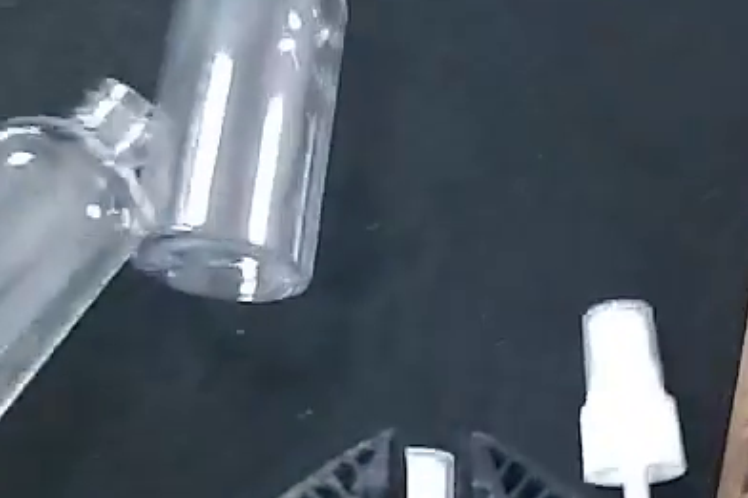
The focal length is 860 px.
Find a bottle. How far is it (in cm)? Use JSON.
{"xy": [249, 84], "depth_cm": 20.6}
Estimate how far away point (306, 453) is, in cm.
20.6
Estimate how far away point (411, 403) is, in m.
0.208
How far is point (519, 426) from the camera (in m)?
0.206
